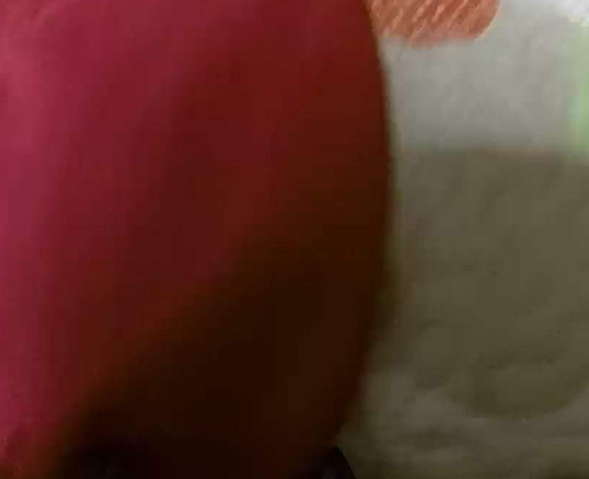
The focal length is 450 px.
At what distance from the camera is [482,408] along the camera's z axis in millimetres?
109

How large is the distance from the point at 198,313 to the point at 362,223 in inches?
2.07

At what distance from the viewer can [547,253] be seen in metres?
0.111

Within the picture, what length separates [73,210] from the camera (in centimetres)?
13.3

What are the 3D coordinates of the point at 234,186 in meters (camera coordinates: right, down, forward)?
(-0.017, -0.016, 0.130)

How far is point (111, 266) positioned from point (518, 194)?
121 mm

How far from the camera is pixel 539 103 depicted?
0.121 meters

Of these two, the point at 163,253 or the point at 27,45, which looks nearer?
the point at 163,253

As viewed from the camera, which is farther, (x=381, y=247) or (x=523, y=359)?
(x=381, y=247)

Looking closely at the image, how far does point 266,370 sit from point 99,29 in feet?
0.500

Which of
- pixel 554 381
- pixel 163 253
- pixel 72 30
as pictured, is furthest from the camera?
pixel 72 30

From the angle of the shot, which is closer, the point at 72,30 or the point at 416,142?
the point at 416,142

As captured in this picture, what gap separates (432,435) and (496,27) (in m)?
0.131

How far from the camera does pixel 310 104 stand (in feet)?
0.445

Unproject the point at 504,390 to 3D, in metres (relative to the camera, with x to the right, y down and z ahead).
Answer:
(0.058, 0.037, 0.107)

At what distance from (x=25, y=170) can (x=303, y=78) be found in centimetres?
10.6

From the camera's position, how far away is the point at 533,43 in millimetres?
126

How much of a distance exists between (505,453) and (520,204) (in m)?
0.068

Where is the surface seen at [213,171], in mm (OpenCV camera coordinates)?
(-23, -21, 132)

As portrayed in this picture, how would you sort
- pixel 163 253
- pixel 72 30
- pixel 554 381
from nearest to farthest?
pixel 554 381 → pixel 163 253 → pixel 72 30

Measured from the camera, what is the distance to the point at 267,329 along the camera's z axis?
12.1 cm

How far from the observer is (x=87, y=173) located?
136mm

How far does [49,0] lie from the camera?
0.189 m
